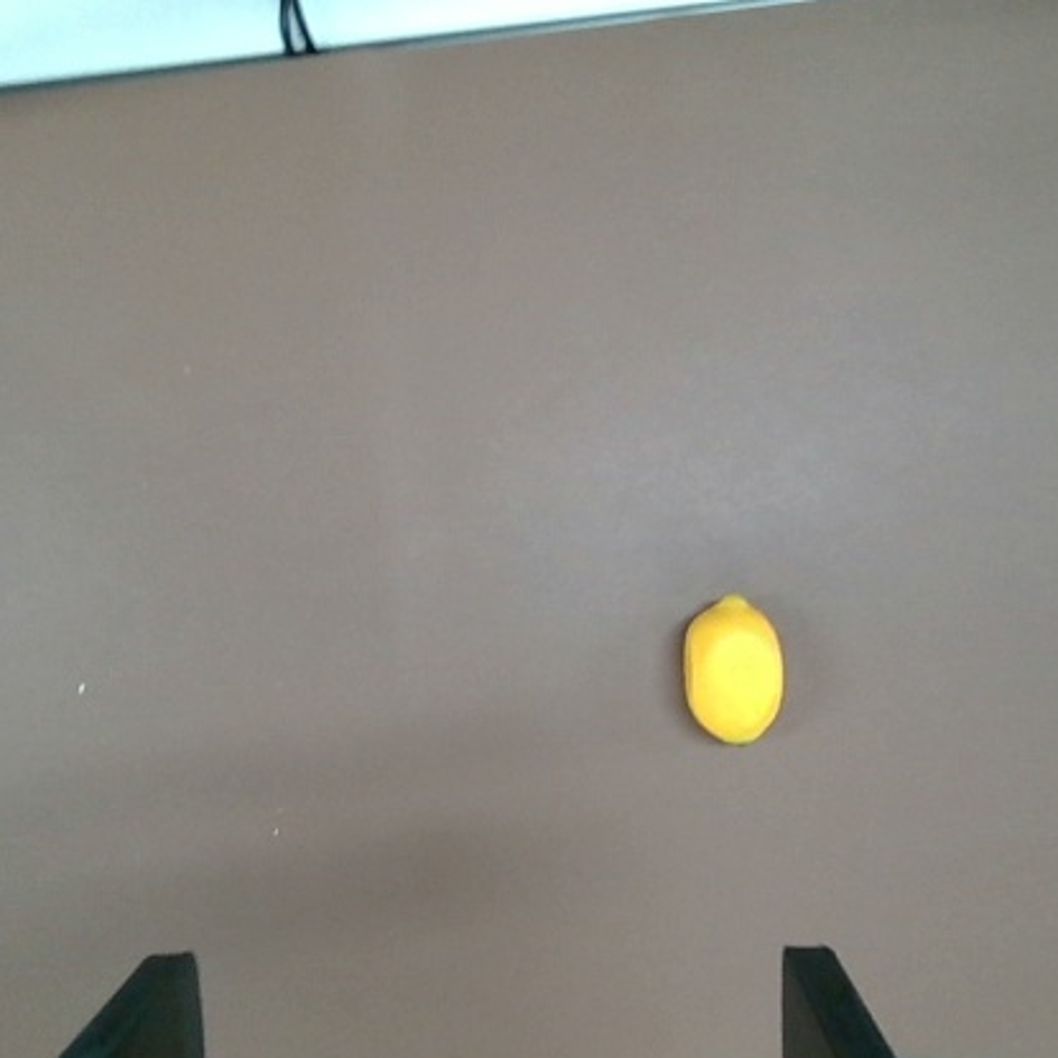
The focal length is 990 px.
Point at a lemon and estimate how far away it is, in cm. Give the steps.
Pixel: (735, 656)
Opposite edges: (732, 595), (732, 743)
Span in the image = 743 - 595 = 148 px
Physical span ≈ 9.1 cm
Depth = focal length * physical span / span in the image = 990 * 9.1 / 148 = 60.9 cm
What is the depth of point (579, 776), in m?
0.647
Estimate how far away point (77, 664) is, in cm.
65.0
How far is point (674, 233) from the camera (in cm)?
63.4
